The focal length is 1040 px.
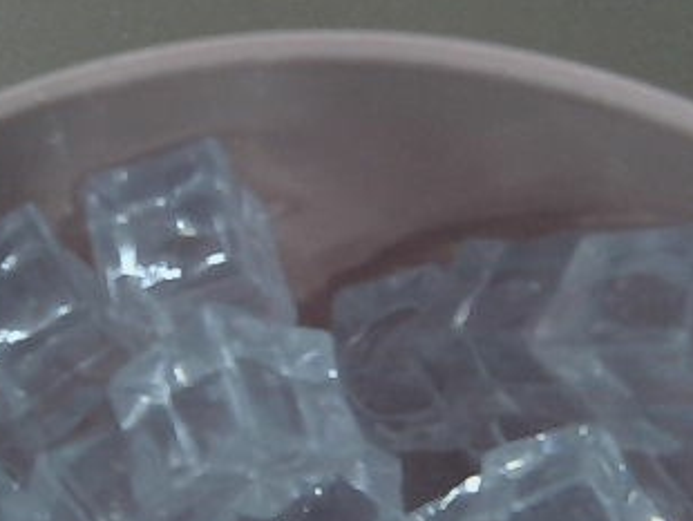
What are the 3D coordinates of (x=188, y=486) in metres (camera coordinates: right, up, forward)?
(-0.022, -0.031, 0.143)

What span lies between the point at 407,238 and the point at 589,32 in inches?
3.62

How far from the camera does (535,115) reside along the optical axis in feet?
0.413

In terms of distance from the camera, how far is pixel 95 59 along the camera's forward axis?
0.222 metres

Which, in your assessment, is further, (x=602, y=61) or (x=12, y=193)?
(x=602, y=61)

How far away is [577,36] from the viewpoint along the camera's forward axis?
22.0 cm

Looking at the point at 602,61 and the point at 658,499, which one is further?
the point at 602,61

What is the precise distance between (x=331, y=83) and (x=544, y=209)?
35 millimetres

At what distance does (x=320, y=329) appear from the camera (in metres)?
0.155

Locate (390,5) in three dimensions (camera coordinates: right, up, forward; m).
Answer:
(0.009, 0.054, 0.222)

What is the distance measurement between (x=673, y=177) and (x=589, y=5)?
0.336 feet

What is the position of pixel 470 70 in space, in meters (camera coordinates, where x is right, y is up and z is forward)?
(0.014, 0.022, 0.122)

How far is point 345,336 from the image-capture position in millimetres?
152

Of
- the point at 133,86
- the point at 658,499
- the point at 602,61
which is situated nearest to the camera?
the point at 133,86

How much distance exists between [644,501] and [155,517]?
0.068m

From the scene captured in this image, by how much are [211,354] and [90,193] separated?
0.028 m

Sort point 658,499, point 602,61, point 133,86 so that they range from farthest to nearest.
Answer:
point 602,61, point 658,499, point 133,86

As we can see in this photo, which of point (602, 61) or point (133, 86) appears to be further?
point (602, 61)

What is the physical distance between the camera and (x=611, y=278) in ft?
0.468

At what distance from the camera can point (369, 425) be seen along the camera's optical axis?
153 millimetres

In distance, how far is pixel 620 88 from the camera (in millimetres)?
120

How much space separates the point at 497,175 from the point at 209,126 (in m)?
0.038

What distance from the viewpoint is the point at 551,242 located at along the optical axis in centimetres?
14.6
